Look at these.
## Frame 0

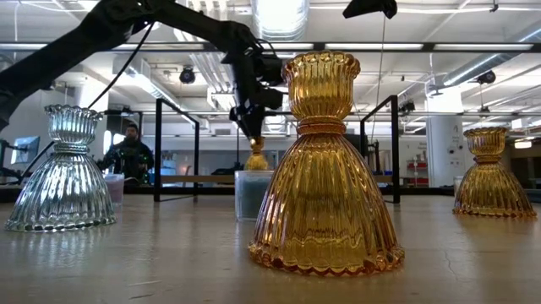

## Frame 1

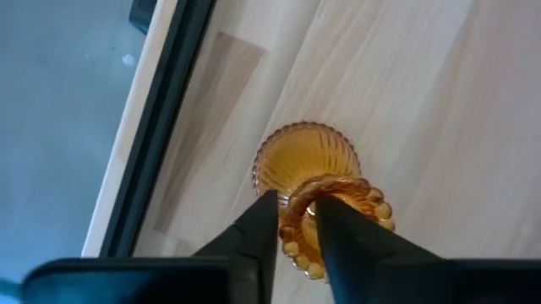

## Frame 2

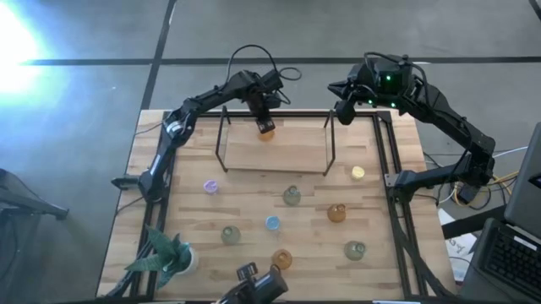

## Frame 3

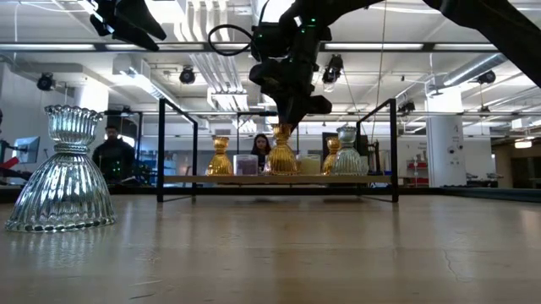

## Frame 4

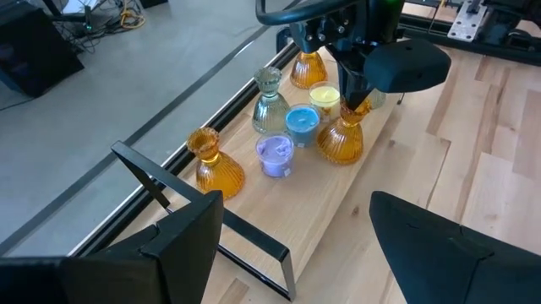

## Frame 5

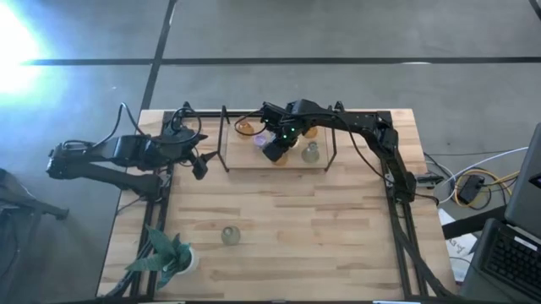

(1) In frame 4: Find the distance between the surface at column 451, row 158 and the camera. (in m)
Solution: 0.430 metres
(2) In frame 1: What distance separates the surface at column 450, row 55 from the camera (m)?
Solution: 0.170 metres
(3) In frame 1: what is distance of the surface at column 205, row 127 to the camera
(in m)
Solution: 0.219 metres
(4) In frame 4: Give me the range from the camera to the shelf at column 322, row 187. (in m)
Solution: 0.369 metres
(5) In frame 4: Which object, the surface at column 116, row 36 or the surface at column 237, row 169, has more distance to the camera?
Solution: the surface at column 116, row 36
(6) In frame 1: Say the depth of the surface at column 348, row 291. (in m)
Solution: 0.072 metres
